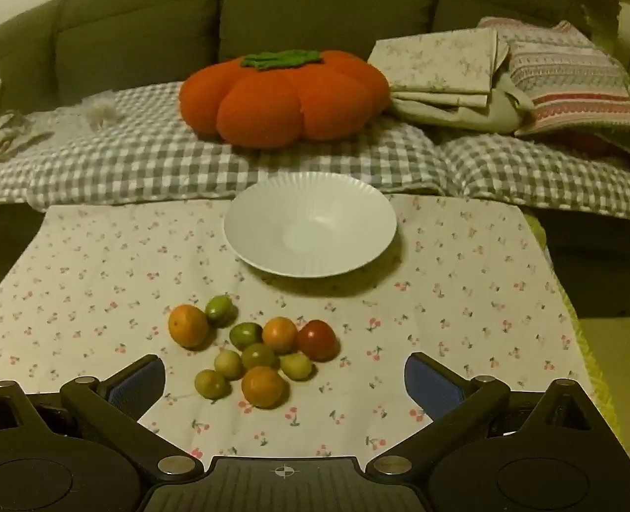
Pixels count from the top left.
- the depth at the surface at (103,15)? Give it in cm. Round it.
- 83 cm
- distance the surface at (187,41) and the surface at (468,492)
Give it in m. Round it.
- 1.11 m
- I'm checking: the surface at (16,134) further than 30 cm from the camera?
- Yes
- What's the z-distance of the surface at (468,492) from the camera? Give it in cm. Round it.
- 5 cm
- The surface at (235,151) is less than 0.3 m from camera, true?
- No
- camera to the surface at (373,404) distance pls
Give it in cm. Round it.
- 31 cm
